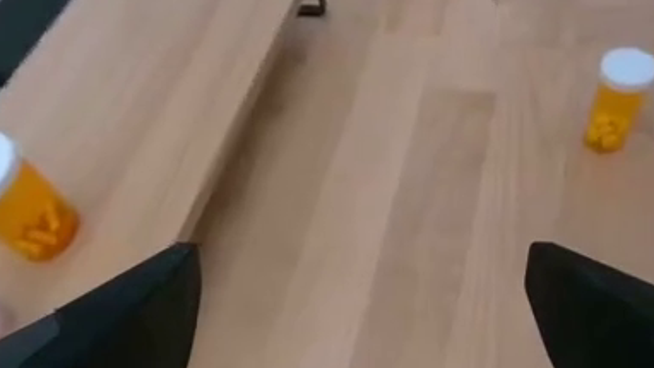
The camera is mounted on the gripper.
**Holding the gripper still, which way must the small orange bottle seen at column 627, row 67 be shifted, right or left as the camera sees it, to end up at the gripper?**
Left.

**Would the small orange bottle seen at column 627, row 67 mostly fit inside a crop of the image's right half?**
Yes.

